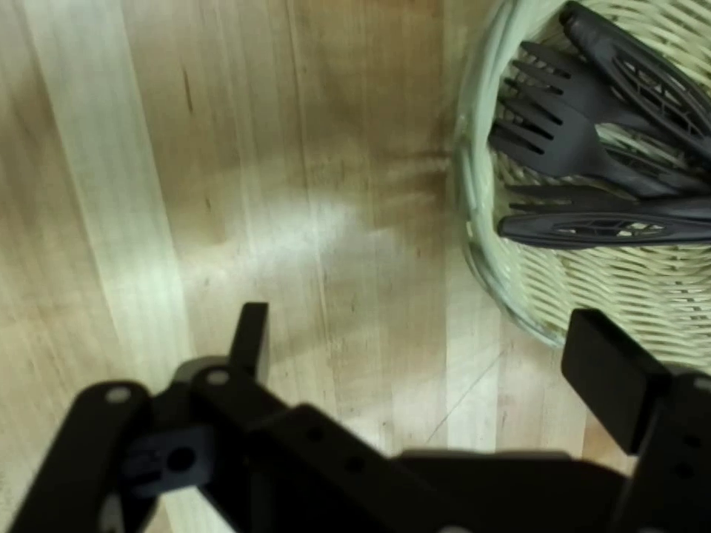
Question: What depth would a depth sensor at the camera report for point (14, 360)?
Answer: 185 mm.

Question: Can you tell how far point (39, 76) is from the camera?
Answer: 159 mm.

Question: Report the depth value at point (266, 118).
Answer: 184 mm.

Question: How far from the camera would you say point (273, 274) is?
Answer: 205 mm.

